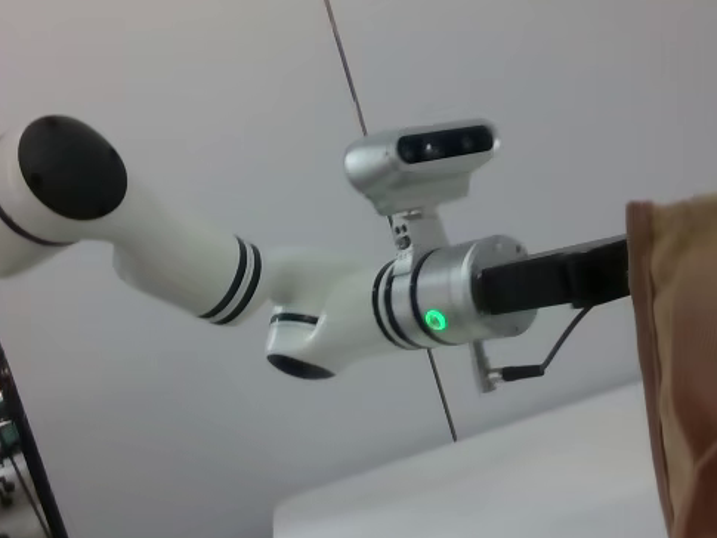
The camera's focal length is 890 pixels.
1. In terms of distance to the camera, which is greater: pixel (56, 331) or pixel (321, 314)?
[A] pixel (56, 331)
[B] pixel (321, 314)
[A]
2. Compute the depth of pixel (189, 523) in camera coordinates.
[A] 23 cm
[B] 56 cm
[C] 36 cm
[D] 87 cm
[D]
3. How far does pixel (629, 302) lie from the point of view of this shot?
[A] 50 cm
[B] 89 cm
[B]
4. Need depth of pixel (612, 528) from the camera.
[A] 57 cm
[B] 41 cm
[A]
